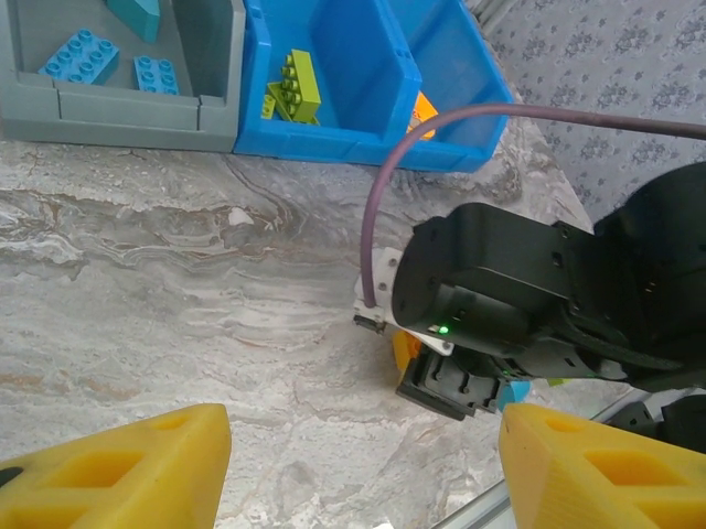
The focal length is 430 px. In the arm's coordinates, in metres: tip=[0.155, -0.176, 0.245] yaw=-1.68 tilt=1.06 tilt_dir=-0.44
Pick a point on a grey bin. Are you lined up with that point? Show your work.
Grey bin: pixel (120, 108)
Going straight down, the gripper lands at: (178, 485)
Error right in the image ≈ -0.096 m
Error up in the image ≈ 0.231 m
Image right, in the arm's axes = (cos(yaw), sin(yaw)) = (cos(-1.68), sin(-1.68)) = (-0.109, -0.994)
Image up, in the arm's axes = (-sin(yaw), cos(yaw)) = (0.994, -0.109)
Move = error right × image right + error up × image up = -0.096 × (-0.109, -0.994) + 0.231 × (0.994, -0.109) = (0.240, 0.070) m
Target = tip + move = (0.155, -0.176) + (0.240, 0.070) = (0.395, -0.106) m
Length of the move = √(0.240² + 0.070²) = 0.250 m
Lined up (within 0.02 m)? 0.250 ≥ 0.02, so no
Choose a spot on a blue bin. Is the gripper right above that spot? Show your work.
Blue bin: pixel (364, 132)
Going straight down, the gripper lands at: (178, 485)
Error right in the image ≈ 0.102 m
Error up in the image ≈ 0.308 m
Image right, in the arm's axes = (cos(yaw), sin(yaw)) = (cos(-1.68), sin(-1.68)) = (-0.109, -0.994)
Image up, in the arm's axes = (-sin(yaw), cos(yaw)) = (0.994, -0.109)
Move = error right × image right + error up × image up = 0.102 × (-0.109, -0.994) + 0.308 × (0.994, -0.109) = (0.295, -0.135) m
Target = tip + move = (0.155, -0.176) + (0.295, -0.135) = (0.450, -0.311) m
Length of the move = √(0.295² + (-0.135)²) = 0.324 m
Lined up (within 0.02 m)? 0.324 ≥ 0.02, so no
